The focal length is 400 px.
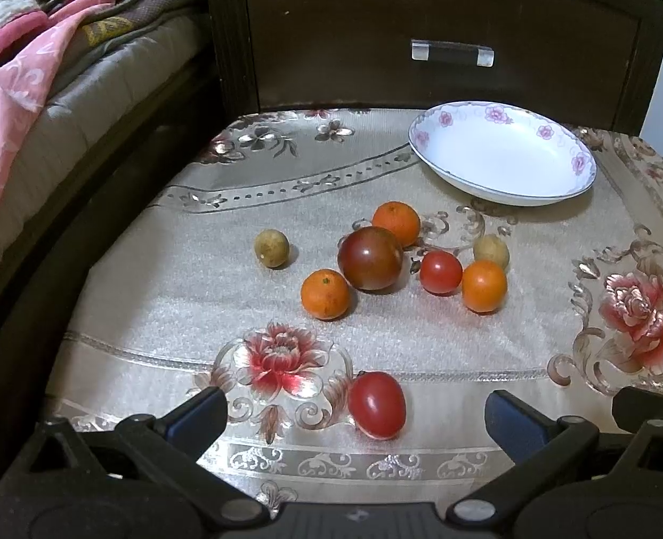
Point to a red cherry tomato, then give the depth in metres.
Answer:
(440, 272), 0.245 metres

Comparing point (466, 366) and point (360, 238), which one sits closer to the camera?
point (466, 366)

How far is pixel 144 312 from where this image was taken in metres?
0.253

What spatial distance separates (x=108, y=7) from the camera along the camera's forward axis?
0.279 meters

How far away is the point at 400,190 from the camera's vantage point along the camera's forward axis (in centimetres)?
34.0

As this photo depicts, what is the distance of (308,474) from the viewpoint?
181 mm

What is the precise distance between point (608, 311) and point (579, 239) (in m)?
0.075

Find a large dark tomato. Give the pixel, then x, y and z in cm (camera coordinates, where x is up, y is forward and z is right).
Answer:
(371, 259), at (0.6, 24.3, 2.4)

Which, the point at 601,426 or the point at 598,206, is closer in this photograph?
the point at 601,426

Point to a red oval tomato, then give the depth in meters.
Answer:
(378, 405), 0.183 meters

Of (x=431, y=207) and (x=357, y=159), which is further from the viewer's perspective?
(x=357, y=159)

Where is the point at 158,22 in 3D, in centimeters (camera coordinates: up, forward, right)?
(25.9, 32.5, -18.3)

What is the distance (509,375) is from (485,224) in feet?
0.455

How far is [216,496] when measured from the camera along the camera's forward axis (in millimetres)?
62

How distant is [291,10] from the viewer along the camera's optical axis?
1.206ft

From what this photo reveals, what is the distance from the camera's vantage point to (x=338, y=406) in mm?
207

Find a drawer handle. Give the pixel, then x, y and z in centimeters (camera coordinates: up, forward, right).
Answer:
(452, 54), at (23.3, 36.6, 12.5)

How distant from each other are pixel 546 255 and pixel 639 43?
12.81 inches

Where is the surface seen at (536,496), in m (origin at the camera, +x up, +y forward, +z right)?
(-0.042, 0.057, 0.038)

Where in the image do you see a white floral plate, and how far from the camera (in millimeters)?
[503,157], 359 millimeters

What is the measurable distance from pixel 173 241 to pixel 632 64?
1.747 feet

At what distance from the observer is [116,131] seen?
29.8 cm
